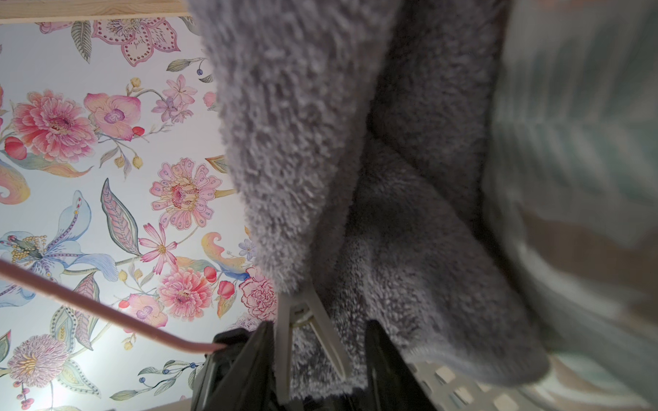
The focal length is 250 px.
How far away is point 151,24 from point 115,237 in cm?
42.9

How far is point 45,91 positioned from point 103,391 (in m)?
0.59

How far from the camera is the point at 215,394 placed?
0.06 meters

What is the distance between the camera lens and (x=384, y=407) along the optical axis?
0.250 feet

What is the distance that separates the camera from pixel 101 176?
1.606 ft

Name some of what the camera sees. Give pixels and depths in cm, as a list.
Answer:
- striped towel (582, 141): 5.1 cm

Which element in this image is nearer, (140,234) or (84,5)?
(84,5)

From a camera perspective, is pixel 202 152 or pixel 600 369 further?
pixel 202 152

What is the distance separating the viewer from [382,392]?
76 millimetres

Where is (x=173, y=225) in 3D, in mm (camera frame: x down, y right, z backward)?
(43, -359, -547)

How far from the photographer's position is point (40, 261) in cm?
46.7

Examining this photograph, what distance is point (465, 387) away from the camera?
124mm

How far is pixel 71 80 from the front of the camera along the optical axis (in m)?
0.45

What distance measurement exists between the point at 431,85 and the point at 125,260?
0.67m

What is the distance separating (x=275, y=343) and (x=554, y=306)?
0.10 meters

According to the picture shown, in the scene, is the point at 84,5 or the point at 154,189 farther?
the point at 154,189

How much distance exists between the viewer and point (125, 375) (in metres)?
0.54

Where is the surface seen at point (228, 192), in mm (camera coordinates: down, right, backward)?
(-30, -247, -585)
